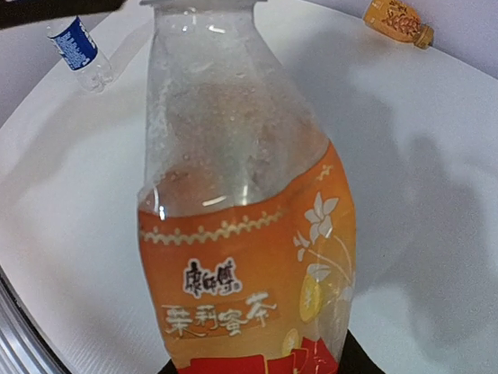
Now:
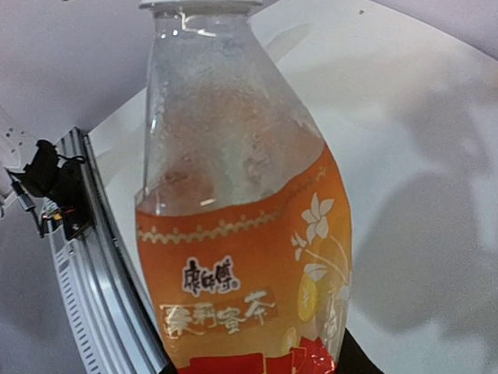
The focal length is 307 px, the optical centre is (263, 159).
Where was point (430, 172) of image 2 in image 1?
hidden
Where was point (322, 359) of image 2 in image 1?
on the gripper
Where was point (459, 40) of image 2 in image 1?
[318, 5]
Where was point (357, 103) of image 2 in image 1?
hidden
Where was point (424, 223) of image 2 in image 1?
hidden
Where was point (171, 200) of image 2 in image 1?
on the gripper
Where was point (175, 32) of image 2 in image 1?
moved
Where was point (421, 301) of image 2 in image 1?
hidden
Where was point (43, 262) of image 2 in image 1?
out of view
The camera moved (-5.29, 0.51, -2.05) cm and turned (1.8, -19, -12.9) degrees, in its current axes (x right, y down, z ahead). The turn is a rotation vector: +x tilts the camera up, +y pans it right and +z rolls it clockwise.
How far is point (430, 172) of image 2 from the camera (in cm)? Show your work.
Same point in image 1: hidden, so can't triangulate
Estimated depth ≈ 36.7 cm
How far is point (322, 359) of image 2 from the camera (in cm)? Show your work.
Same point in image 1: it moves with the camera, so can't triangulate
Estimated depth ≈ 5.8 cm
